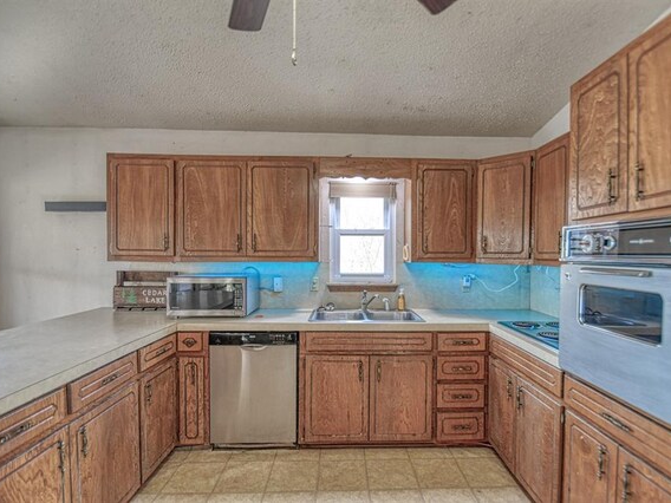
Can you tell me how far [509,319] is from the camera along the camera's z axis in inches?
99.8

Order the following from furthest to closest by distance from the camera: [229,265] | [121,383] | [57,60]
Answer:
1. [229,265]
2. [57,60]
3. [121,383]

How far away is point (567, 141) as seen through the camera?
197 cm

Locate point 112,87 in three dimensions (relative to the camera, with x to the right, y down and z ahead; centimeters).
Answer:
(-160, -118, 246)

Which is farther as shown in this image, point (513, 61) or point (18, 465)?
point (513, 61)

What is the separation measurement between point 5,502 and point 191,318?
4.46ft

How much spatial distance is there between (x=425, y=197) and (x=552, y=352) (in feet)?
4.65

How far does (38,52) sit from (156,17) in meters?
0.90

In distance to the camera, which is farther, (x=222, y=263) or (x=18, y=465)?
(x=222, y=263)

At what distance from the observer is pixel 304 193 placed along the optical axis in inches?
104

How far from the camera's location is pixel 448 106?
2585 millimetres

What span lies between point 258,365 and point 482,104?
2.57m

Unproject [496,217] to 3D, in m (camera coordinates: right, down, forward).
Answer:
(1.24, -0.26, 2.52)

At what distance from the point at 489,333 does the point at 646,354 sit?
1305 millimetres

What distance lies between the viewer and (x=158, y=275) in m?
2.94

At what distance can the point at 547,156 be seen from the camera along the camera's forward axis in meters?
2.19

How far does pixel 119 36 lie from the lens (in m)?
2.04

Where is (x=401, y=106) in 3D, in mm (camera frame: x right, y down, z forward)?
(518, -1131, 2604)

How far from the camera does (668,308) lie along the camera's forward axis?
104 centimetres

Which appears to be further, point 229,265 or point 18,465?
point 229,265

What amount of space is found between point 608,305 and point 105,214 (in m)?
3.56

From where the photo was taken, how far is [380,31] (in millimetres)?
1949

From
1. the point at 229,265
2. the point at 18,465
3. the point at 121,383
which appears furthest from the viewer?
the point at 229,265
